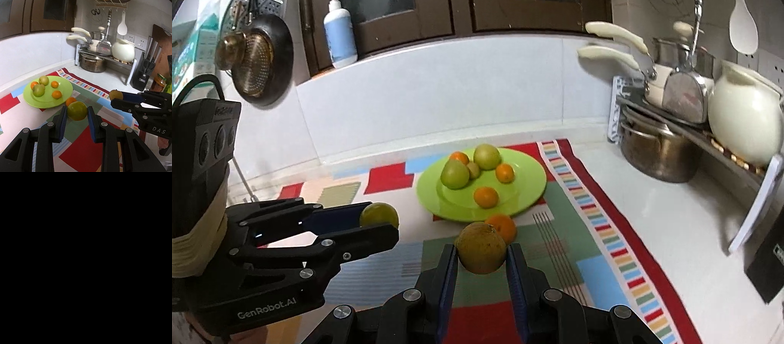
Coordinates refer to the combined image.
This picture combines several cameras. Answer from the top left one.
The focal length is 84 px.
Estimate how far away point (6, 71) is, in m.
0.268
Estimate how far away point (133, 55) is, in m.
0.382
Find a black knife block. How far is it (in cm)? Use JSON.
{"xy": [145, 70], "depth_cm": 34.8}
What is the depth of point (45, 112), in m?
0.271
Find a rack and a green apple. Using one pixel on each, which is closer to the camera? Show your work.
Rack: pixel (105, 58), depth ≈ 46.4 cm
Green apple: pixel (77, 111), depth ≈ 10.9 cm
Depths: 10.9 < 46.4
Closer to the camera: green apple
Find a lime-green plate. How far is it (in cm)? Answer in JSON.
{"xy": [64, 88], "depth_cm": 37.5}
